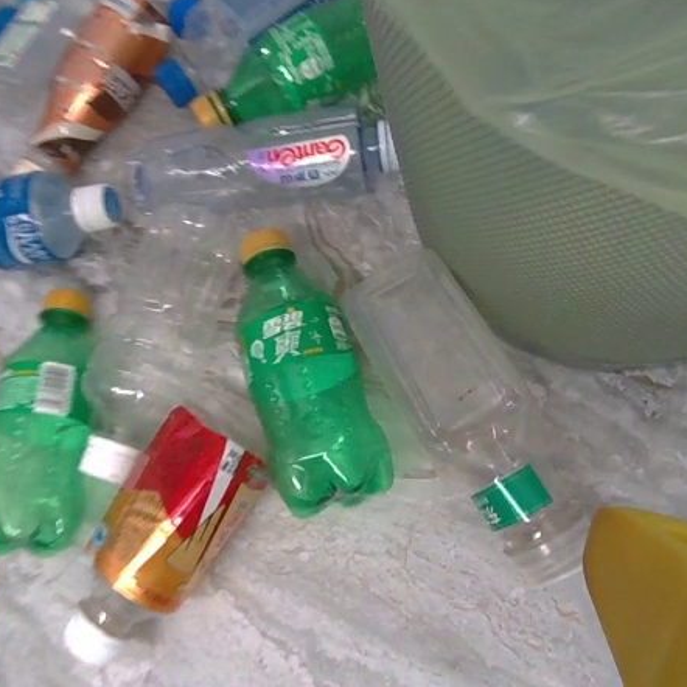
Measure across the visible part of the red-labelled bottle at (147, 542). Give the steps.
Actual span ≈ 5.6 cm
Edges: (106, 516), (200, 576)
Apparent span = √((200 - 106)² + (576 - 516)²) = 112 px
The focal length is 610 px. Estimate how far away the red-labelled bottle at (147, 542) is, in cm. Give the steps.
Depth = focal length · actual span / apparent span = 610 · 5.6 / 112 = 30.5 cm
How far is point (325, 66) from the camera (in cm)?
38.6
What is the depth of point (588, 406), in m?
0.316
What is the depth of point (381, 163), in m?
0.367
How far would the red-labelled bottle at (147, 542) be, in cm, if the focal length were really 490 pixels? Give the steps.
Depth = focal length · actual span / apparent span = 490 · 5.6 / 112 = 24.5 cm
